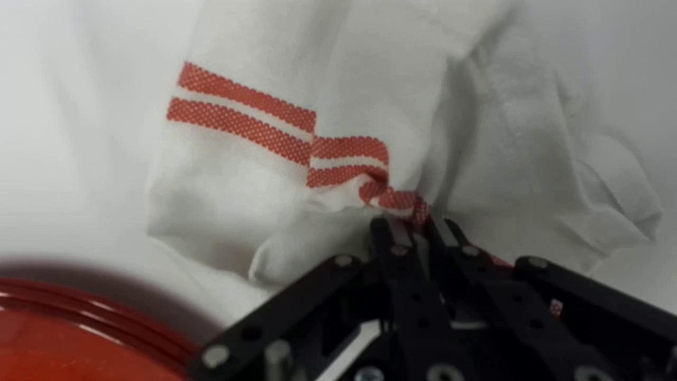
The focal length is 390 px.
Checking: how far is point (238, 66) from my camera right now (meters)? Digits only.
0.141

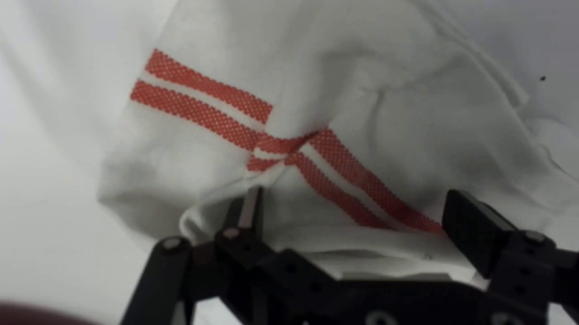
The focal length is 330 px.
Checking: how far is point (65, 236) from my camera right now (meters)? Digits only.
0.181

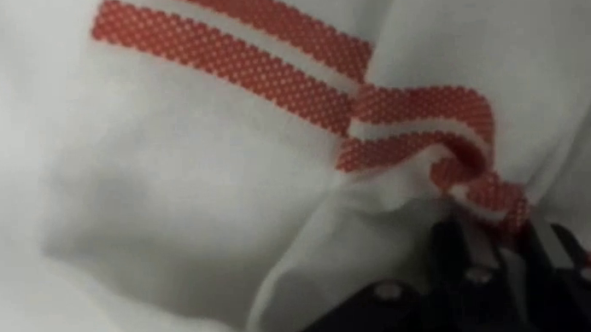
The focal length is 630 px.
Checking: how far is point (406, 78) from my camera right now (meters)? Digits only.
0.146

